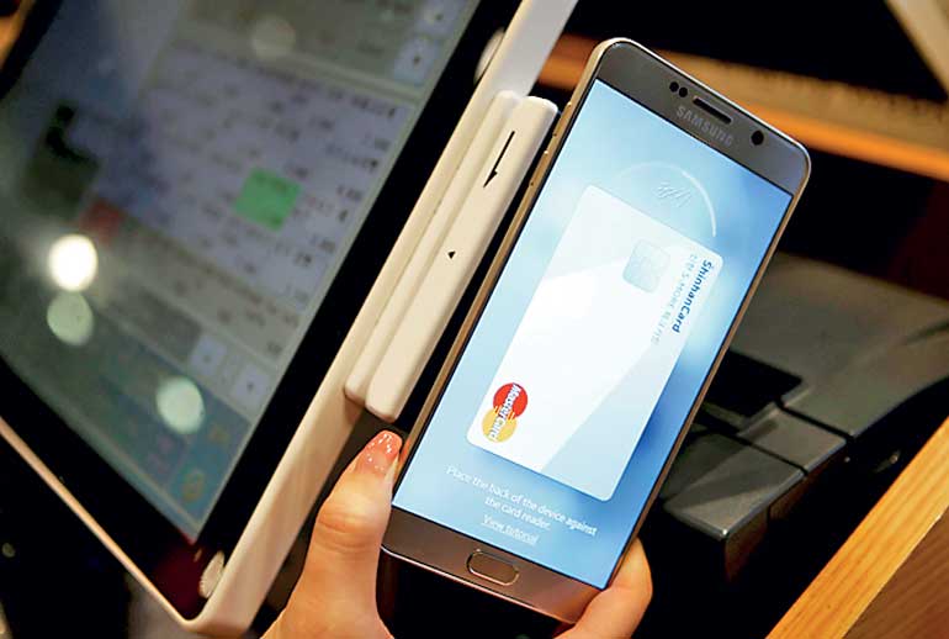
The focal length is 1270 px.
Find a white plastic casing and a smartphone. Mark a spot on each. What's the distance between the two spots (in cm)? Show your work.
White plastic casing: pixel (457, 255), depth ~ 33.1 cm
Smartphone: pixel (595, 336), depth ~ 35.2 cm
Offset across the image ~ 4.3 cm
Depth offset = 35.2 - 33.1 = 2.1 cm
Distance = sqrt(offset across the image**2 + depth offset**2) = sqrt(4.3**2 + 2.1**2) = 4.8 cm
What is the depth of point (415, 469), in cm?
34.5
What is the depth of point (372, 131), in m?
0.354
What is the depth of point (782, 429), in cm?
39.8
